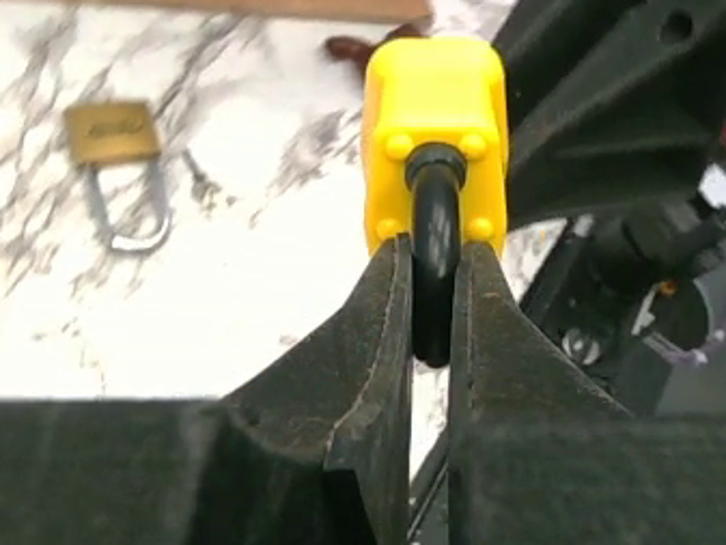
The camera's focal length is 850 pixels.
what depth is the brass padlock at (110, 132) at
Report lengths in cm. No need to be exact. Number only. -> 59
What's the minimum gripper opening that fits around the brass padlock at (110, 132) (cm)? No need to be exact. Number only. -> 5
